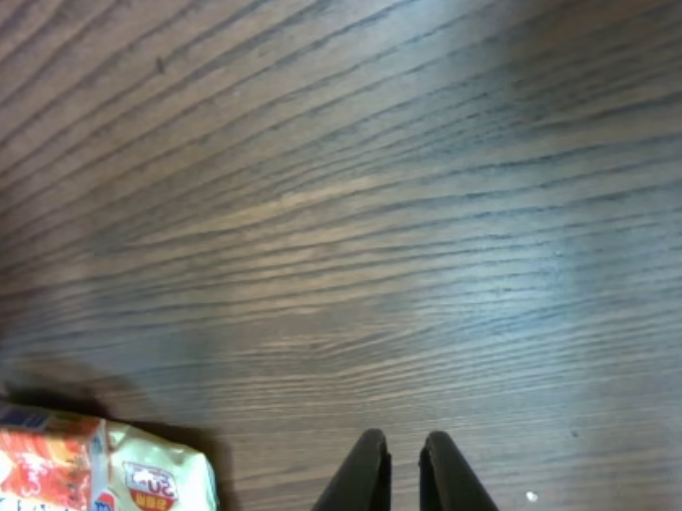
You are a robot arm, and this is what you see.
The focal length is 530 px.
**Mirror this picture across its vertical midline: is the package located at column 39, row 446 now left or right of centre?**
right

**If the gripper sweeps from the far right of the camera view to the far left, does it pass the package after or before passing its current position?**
after

